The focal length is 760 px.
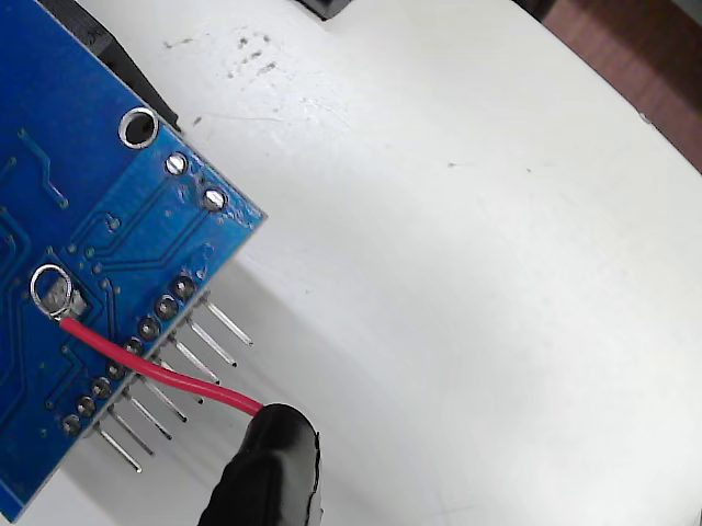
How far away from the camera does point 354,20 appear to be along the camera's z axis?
16.6 centimetres

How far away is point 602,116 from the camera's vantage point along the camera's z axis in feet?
0.546

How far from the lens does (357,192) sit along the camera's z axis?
6.39 inches

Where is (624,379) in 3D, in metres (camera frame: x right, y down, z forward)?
(0.058, 0.026, 0.162)

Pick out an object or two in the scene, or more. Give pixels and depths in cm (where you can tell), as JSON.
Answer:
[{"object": "ring terminal", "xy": [51, 289]}, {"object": "white table", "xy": [472, 275], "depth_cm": 16.2}, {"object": "circuit board", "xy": [77, 219], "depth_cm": 10.5}, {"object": "red wire", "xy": [155, 367]}]

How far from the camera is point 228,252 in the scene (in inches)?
4.29

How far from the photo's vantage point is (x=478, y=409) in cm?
16.0

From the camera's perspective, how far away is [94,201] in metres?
0.106

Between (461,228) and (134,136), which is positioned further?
(461,228)

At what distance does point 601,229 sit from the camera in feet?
0.539

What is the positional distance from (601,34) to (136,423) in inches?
11.89

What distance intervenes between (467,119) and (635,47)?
0.236m

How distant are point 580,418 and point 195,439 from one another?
0.085 metres

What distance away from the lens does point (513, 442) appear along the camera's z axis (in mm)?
159

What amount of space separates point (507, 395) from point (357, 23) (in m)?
0.090

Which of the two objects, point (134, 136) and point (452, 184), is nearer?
point (134, 136)

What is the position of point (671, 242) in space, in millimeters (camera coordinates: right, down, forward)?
(71, -5, 165)

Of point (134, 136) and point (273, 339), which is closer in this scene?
point (134, 136)
